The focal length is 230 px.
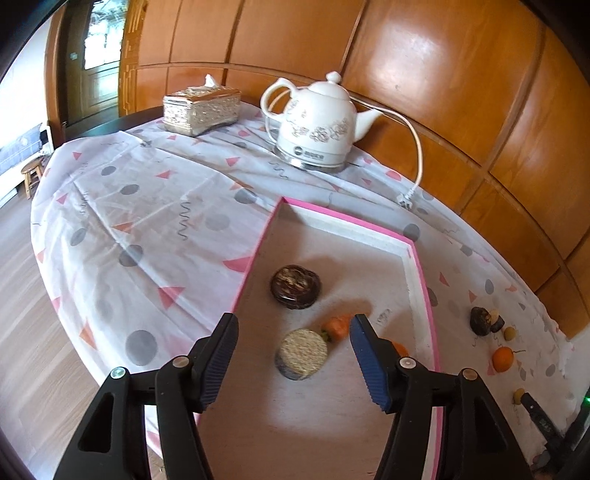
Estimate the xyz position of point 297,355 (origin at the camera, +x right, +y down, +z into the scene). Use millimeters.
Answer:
(3, 68, 145)

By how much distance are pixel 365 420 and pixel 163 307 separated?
19.3 centimetres

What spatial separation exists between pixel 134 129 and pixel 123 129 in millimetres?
42

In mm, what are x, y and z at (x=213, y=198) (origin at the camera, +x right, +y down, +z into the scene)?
(-105, -77, 280)

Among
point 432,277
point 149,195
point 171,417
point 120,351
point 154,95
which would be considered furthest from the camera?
point 154,95

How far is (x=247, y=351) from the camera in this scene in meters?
0.163

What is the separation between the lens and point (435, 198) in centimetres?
41.9

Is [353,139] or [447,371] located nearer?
[447,371]

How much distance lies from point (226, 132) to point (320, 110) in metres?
0.236

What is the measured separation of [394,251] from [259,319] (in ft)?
0.658

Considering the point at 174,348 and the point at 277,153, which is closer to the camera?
the point at 174,348

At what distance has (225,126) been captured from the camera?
0.468m

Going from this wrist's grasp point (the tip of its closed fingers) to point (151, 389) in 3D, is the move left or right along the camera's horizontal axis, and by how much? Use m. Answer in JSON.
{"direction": "left", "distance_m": 0.051}

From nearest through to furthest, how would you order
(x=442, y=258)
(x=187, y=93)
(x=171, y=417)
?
(x=171, y=417)
(x=442, y=258)
(x=187, y=93)

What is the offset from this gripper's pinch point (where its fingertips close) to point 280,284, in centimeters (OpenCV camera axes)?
(-1.1, -1.2, 6.0)

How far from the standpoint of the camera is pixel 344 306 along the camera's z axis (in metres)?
0.213

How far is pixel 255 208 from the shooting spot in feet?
0.936

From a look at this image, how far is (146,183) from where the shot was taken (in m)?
0.276

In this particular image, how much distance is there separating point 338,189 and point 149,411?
1.219 feet

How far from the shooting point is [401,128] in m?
0.392

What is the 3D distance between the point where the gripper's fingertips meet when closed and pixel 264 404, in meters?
0.075

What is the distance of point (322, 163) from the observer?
39.2 centimetres

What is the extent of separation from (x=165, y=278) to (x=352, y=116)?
387mm

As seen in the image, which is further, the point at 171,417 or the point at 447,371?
the point at 447,371

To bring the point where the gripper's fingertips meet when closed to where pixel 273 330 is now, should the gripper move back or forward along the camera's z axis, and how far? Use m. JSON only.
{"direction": "forward", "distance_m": 0.050}

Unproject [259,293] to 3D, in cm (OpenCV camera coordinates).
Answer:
(-3.0, 3.3, 20.0)

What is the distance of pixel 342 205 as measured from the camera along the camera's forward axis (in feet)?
1.053
